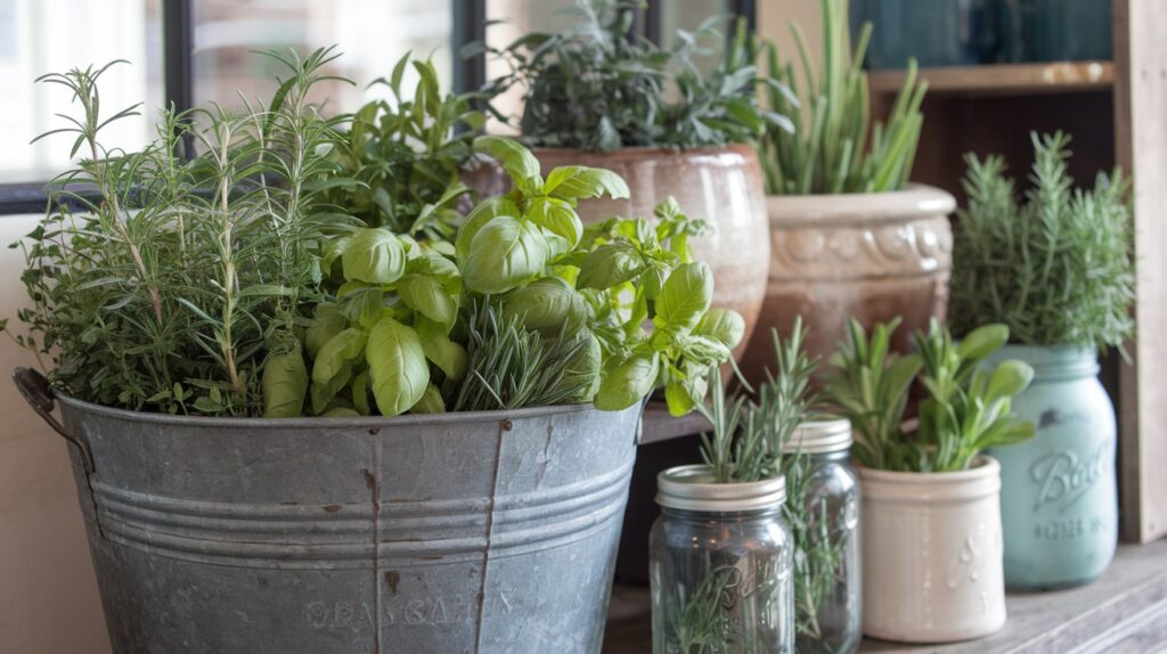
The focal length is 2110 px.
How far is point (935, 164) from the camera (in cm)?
197.3
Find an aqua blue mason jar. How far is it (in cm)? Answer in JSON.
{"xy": [1059, 473], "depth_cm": 159.5}
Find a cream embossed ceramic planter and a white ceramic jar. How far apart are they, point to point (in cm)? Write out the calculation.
Cream embossed ceramic planter: pixel (855, 266), depth ≈ 157.8 cm
White ceramic jar: pixel (933, 554), depth ≈ 147.6 cm
Difference in the image plane ≈ 20.8 cm
Depth difference = 157.8 − 147.6 = 10.2 cm
Distance = √(difference in the image plane² + depth difference²) = √(20.8² + 10.2²) = 23.2 cm
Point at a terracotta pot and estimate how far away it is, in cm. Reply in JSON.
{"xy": [699, 197], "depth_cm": 139.0}
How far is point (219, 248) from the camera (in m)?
1.151
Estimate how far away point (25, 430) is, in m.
1.332
